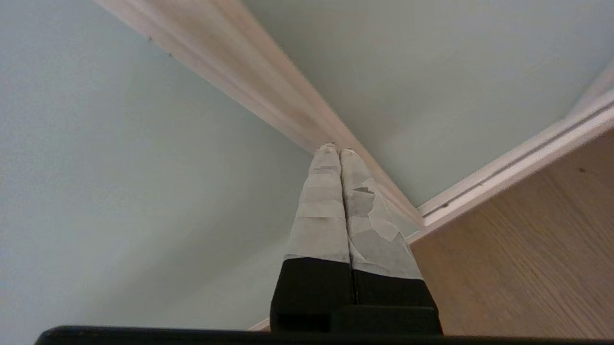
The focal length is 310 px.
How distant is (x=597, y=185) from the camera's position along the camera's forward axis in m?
0.687

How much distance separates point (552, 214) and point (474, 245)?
183mm

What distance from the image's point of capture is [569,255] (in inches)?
26.29

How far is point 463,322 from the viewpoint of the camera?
0.694m

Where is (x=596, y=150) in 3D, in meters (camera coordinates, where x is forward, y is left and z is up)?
(0.705, -0.664, 0.057)

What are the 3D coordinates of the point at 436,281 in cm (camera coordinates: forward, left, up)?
(73.2, -30.4, -25.5)

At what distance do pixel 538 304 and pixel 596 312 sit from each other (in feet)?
0.323

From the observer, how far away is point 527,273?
2.236 feet

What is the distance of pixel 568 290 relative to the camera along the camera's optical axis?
651 mm

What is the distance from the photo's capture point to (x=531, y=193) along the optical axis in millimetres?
719

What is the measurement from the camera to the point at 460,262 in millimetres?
727

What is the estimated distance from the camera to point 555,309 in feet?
2.132

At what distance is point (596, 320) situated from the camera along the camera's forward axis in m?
0.625

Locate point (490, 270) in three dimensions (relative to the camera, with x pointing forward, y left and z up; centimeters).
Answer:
(70.4, -41.6, -22.1)
